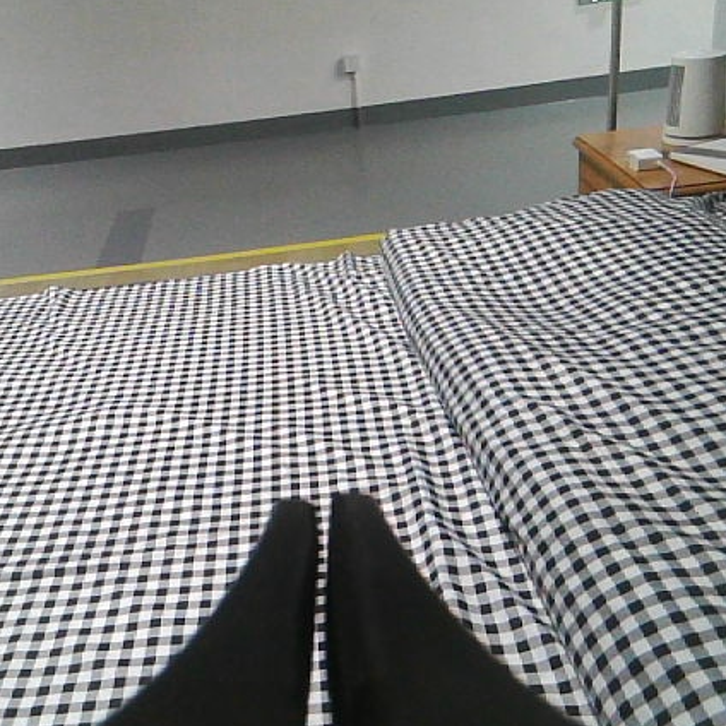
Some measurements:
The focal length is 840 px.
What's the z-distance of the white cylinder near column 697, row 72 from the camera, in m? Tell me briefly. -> Around 1.83 m.
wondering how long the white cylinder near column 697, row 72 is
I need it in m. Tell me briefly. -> Best guess, 0.18 m.
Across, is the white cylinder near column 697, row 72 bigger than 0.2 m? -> No
